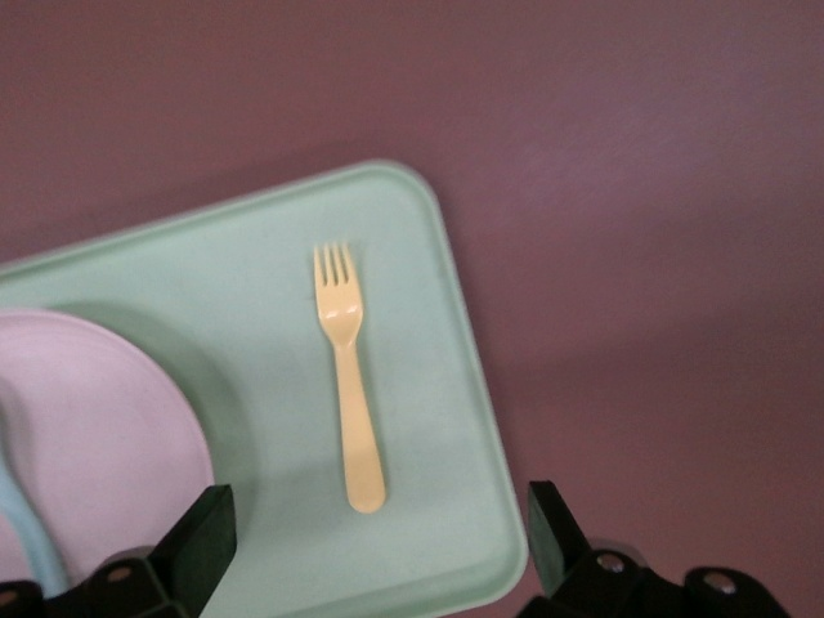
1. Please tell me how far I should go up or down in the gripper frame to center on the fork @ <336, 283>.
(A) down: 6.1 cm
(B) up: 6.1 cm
(B)
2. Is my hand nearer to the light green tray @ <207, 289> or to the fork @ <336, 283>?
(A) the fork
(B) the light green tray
(A)
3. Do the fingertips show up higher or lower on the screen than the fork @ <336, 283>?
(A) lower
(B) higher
(A)
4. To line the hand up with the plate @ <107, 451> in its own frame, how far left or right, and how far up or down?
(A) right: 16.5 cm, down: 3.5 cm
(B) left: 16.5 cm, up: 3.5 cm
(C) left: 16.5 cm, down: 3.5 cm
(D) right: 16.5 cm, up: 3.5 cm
(C)
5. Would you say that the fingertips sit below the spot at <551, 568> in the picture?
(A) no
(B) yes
(A)
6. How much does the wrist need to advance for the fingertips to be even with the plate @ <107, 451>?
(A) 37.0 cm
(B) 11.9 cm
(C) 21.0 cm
(B)
